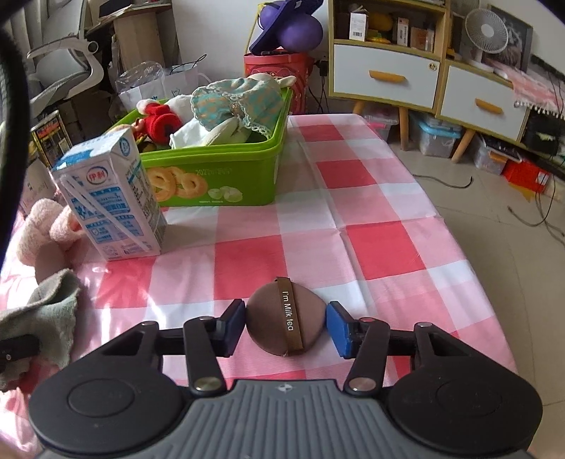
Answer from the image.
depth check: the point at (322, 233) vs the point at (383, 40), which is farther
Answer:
the point at (383, 40)
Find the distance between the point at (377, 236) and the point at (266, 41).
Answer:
about 0.913 m
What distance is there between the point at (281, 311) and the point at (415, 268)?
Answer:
about 0.116 m
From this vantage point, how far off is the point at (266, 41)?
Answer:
about 0.740 m
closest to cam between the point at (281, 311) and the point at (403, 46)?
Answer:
the point at (281, 311)
